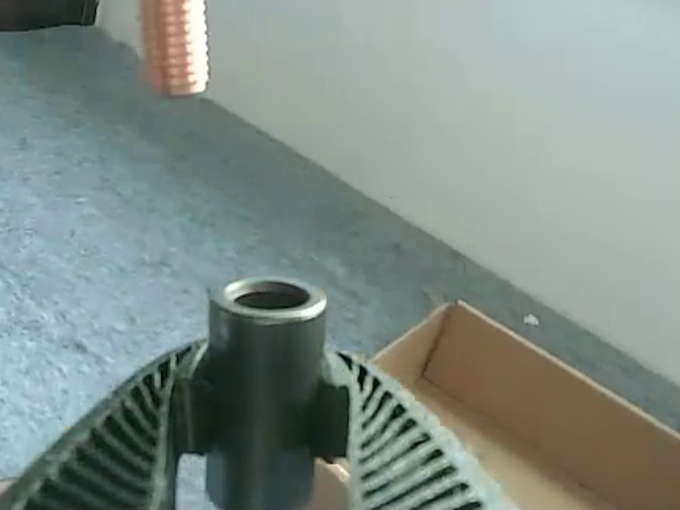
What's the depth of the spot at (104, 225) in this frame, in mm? Approx. 433 mm
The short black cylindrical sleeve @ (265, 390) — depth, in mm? Approx. 107 mm
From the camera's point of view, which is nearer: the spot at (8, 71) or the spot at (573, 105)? The spot at (573, 105)
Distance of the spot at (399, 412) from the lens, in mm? Approx. 105 mm
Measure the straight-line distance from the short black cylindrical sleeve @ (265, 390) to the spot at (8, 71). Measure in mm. Approx. 575 mm
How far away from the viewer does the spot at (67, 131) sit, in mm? Approx. 523 mm
